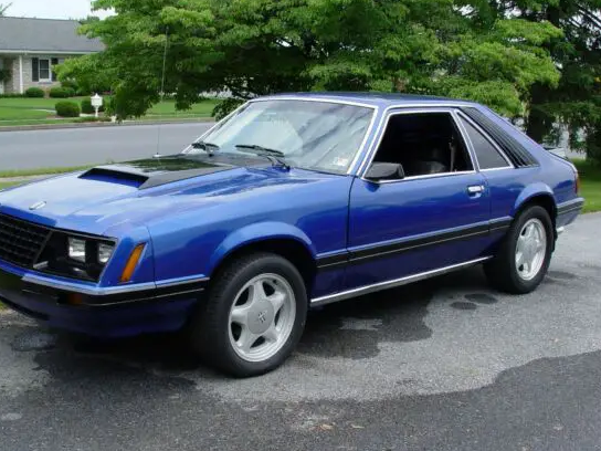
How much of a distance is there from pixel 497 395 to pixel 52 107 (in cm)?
3891

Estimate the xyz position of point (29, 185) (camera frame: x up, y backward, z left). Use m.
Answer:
(0.26, -5.06, 1.72)

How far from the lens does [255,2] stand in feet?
34.8

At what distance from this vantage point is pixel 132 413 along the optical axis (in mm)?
4091

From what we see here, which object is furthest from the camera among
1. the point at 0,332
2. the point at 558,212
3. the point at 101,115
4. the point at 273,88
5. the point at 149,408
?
the point at 101,115

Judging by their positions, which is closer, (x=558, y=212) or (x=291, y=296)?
(x=291, y=296)

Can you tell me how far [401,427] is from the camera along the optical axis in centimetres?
407

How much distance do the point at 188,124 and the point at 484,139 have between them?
2821cm

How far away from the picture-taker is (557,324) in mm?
6010

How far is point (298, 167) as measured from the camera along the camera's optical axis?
5.38 m

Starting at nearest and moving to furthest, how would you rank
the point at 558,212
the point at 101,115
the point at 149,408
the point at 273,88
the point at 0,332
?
the point at 149,408 → the point at 0,332 → the point at 558,212 → the point at 273,88 → the point at 101,115

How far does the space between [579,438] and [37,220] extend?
3.05 m

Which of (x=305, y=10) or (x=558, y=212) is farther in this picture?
(x=305, y=10)

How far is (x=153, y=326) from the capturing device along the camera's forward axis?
4.23m

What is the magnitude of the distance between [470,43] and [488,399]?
25.2ft

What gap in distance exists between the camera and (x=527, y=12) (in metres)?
16.5

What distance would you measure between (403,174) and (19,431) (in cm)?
296

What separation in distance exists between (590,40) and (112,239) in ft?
53.8

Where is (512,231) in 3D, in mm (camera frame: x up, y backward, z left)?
(-49, -6510, -1719)

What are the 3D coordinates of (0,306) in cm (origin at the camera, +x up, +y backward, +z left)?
(-58, -570, 215)

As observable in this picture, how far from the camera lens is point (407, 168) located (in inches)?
238

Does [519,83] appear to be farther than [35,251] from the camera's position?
Yes

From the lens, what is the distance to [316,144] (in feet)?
18.2
